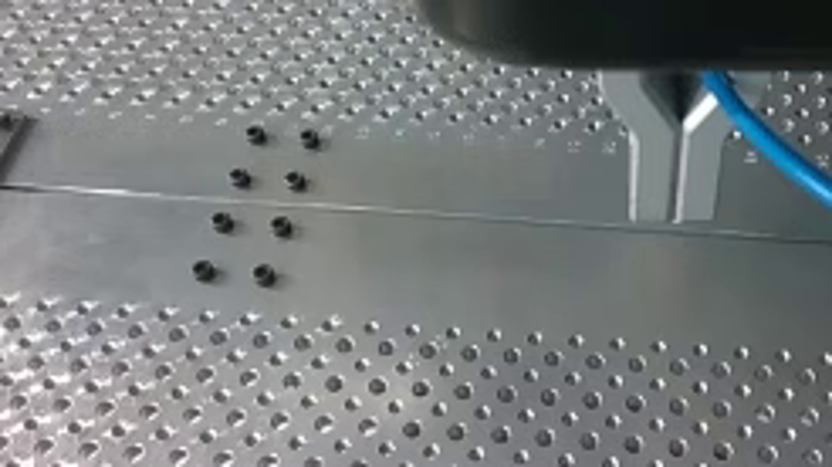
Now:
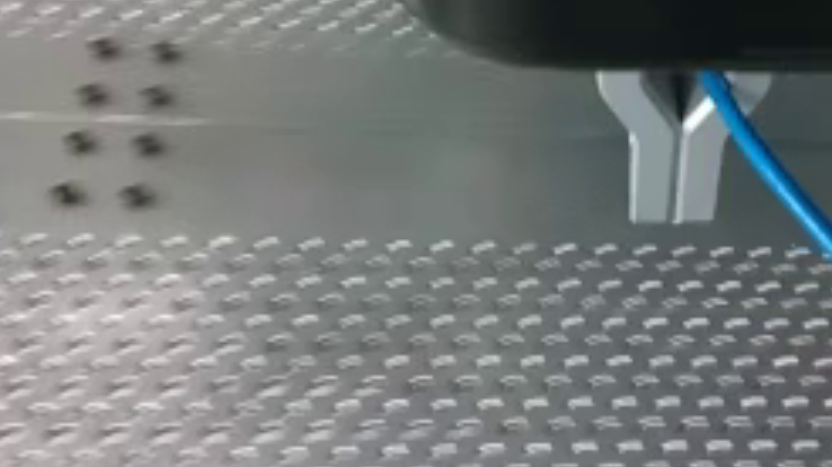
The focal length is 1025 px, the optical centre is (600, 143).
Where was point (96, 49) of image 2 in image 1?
[254, 136]
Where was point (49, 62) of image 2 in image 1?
[215, 146]
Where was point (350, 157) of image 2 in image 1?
[470, 242]
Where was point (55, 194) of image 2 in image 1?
[206, 268]
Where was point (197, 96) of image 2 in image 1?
[339, 180]
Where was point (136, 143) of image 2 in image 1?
[280, 223]
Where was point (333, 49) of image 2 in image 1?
[465, 137]
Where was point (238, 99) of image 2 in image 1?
[374, 184]
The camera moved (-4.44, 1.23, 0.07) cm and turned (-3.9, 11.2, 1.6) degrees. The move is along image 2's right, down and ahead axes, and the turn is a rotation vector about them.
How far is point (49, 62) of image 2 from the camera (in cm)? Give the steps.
Match in image 1: (215, 146)
Lens distortion: small
Corrected for the turn = (215, 146) rotated by (3.9, -11.2, -1.6) degrees = (-37, 88)
Disparity in x = -37 - 49 = -86 px
Pixels from centre = -37 - 600 = -637 px
Depth = (focal length · move right - pixels from centre · move ahead) / disparity = (1025 · (-4.44) - (-637) · 0.07) / (-86) = (-4551 - (-44.59)) / (-86) = -4506.41 / (-86) = 52.4 cm
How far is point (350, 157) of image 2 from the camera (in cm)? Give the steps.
Match in image 1: (470, 242)
Lens distortion: small
Corrected for the turn = (470, 242) rotated by (3.9, -11.2, -1.6) degrees = (262, 181)
Disparity in x = 262 - 350 = -88 px
Pixels from centre = 262 - 600 = -338 px
Depth = (focal length · move right - pixels from centre · move ahead) / disparity = (1025 · (-4.44) - (-338) · 0.07) / (-88) = (-4551 - (-23.66)) / (-88) = -4527.34 / (-88) = 51.4 cm
